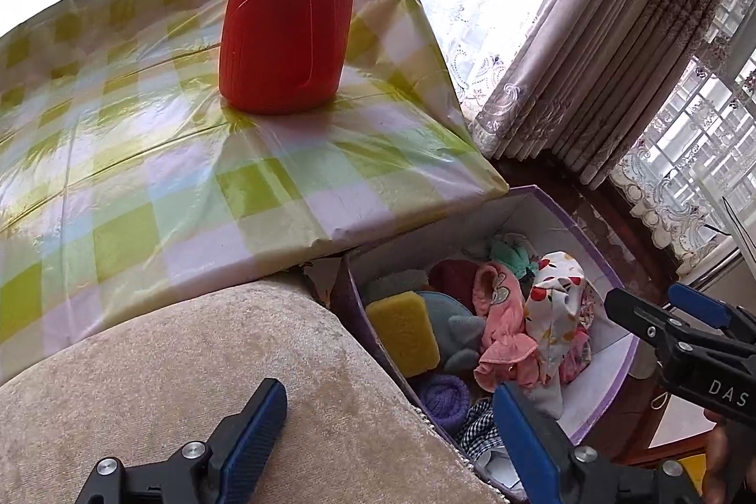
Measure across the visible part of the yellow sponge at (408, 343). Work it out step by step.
Actual size ≈ 6.6 cm
Edges: (391, 296), (420, 373)
Size in pixels = sqrt((420 - 391)^2 + (373 - 296)^2) = 82 px
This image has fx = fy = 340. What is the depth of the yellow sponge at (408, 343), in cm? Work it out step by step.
Distance from the camera = focal length * actual size / size in pixels = 340 * 6.6 / 82 = 27.4 cm
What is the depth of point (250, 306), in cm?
16.5
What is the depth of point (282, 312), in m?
0.169
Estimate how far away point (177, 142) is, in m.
0.239
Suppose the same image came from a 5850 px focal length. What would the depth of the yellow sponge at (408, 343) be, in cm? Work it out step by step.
Distance from the camera = focal length * actual size / size in pixels = 5850 * 6.6 / 82 = 470.9 cm
